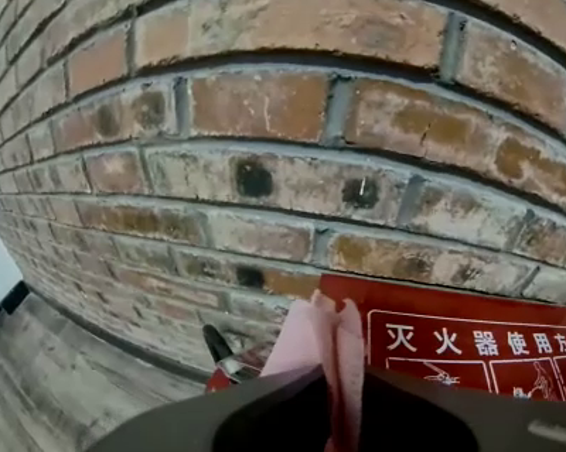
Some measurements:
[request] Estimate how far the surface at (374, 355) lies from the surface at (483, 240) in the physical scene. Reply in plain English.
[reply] In the real scene, the surface at (483, 240) and the surface at (374, 355) are separated by 149 mm, point to point.
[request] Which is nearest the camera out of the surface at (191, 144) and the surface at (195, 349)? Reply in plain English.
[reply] From the camera's viewpoint, the closer of the surface at (191, 144) and the surface at (195, 349) is the surface at (191, 144).
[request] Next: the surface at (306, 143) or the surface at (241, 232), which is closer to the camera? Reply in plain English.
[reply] Weighing the surface at (306, 143) against the surface at (241, 232) for camera distance, the nearer is the surface at (306, 143).
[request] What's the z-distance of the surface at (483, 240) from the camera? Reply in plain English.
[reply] The surface at (483, 240) appears at a camera distance of 144 mm.
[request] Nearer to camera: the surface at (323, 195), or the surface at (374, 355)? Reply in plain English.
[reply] For the surface at (323, 195) versus the surface at (374, 355), closer to the camera is the surface at (374, 355).
